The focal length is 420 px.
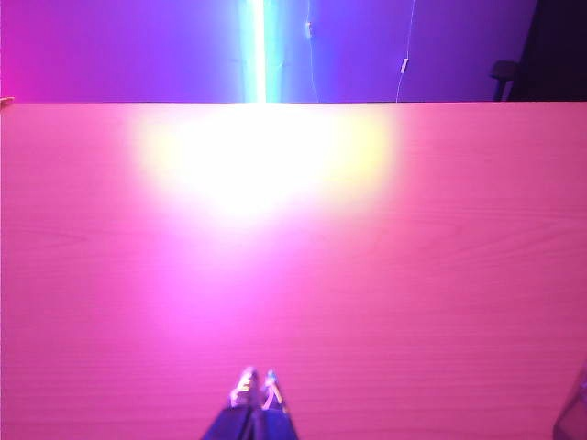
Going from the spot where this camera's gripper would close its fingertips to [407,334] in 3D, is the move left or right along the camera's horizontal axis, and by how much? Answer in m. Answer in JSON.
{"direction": "right", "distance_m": 0.081}

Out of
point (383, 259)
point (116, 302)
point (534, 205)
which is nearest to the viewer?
point (116, 302)

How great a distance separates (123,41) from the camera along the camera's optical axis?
1663mm

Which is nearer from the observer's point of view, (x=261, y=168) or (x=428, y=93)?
(x=261, y=168)

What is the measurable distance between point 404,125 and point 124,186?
1.295ft

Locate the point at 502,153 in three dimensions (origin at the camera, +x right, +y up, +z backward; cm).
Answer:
(25.6, 8.6, -53.4)

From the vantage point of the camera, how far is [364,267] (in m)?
0.342

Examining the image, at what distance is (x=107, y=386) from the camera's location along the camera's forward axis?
0.811 ft

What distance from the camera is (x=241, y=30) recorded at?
1.681 m

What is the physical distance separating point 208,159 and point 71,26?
1.511 metres

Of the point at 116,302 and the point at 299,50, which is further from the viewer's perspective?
the point at 299,50

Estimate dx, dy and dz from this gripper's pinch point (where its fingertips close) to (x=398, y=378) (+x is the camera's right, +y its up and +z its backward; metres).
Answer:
(0.068, -0.058, -0.160)

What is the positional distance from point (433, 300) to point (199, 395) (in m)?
0.177

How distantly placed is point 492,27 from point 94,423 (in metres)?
1.930

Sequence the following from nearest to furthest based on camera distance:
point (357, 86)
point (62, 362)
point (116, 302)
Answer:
point (62, 362), point (116, 302), point (357, 86)

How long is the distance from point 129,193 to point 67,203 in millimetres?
59

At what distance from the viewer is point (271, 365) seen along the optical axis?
26.1cm

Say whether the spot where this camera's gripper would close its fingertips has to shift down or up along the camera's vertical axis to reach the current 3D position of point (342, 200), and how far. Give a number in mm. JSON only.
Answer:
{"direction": "up", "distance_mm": 60}

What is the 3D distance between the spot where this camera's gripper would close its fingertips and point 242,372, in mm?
172

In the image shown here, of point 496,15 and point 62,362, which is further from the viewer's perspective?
point 496,15

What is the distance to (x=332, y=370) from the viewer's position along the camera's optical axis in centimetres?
25.9

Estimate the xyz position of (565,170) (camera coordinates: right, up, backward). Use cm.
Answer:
(31.2, 5.9, -49.5)

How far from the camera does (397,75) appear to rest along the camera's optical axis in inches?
70.88

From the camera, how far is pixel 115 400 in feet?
0.787

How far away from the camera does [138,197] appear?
0.432m

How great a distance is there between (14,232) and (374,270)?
32.1 centimetres

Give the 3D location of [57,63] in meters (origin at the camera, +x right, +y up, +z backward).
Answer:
(-0.986, 0.637, -1.688)
